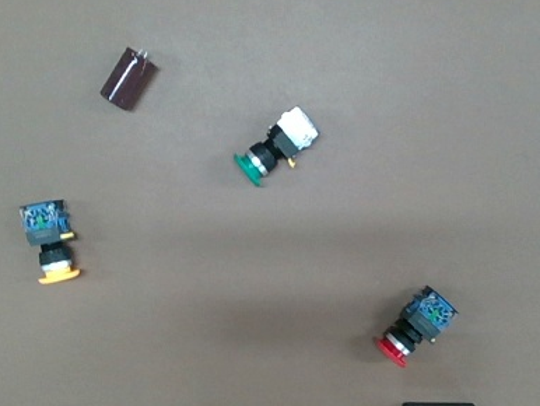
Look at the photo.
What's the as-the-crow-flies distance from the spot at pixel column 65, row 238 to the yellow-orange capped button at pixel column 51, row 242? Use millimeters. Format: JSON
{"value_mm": 15}

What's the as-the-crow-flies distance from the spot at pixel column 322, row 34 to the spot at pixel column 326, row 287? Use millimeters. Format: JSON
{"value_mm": 244}

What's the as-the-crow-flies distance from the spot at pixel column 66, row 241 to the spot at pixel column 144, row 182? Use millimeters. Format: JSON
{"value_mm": 101}

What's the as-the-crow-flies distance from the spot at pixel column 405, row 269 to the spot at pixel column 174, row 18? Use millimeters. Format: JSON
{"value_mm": 329}

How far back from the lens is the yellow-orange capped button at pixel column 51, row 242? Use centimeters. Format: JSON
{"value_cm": 51.4}

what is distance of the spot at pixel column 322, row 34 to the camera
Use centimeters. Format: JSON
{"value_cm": 51.5}

